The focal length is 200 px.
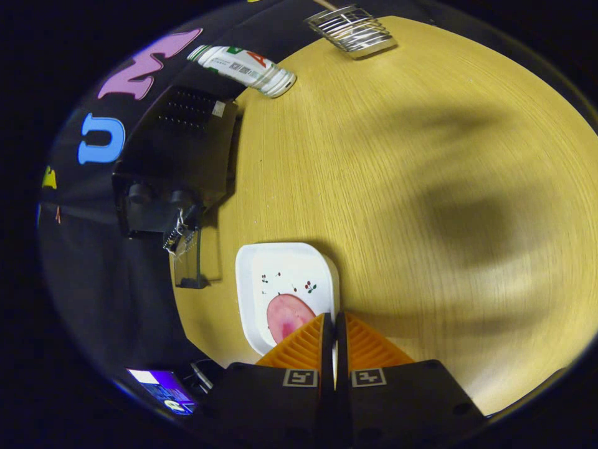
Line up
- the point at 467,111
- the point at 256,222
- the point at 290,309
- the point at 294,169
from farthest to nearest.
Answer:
the point at 256,222 → the point at 294,169 → the point at 290,309 → the point at 467,111

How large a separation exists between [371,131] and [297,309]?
0.200 metres

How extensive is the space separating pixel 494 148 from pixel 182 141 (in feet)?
1.186

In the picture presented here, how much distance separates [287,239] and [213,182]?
0.163 metres

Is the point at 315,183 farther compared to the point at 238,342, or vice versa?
the point at 238,342

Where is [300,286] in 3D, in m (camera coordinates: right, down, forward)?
(0.000, 0.067, 0.185)

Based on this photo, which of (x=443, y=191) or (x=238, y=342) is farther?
(x=238, y=342)

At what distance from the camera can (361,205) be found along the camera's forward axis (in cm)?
15.5

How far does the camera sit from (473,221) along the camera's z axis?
3.71 inches

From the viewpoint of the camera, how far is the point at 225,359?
359 millimetres

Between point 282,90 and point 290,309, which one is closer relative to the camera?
point 290,309

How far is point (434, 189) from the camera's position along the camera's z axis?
0.115 metres

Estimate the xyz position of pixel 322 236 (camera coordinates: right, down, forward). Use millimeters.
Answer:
(21, 12, 180)

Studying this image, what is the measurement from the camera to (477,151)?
9.1 centimetres

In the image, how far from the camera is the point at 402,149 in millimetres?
133

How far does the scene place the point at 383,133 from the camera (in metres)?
0.145

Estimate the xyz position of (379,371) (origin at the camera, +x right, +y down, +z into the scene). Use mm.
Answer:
(29, 70, 57)

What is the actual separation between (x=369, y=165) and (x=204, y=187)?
0.750ft

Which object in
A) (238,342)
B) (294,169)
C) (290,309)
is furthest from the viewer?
(238,342)

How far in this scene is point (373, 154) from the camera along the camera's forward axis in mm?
150

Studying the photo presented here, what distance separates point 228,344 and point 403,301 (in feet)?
1.224

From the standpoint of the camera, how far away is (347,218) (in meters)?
0.163

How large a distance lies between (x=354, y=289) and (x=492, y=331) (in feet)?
0.391
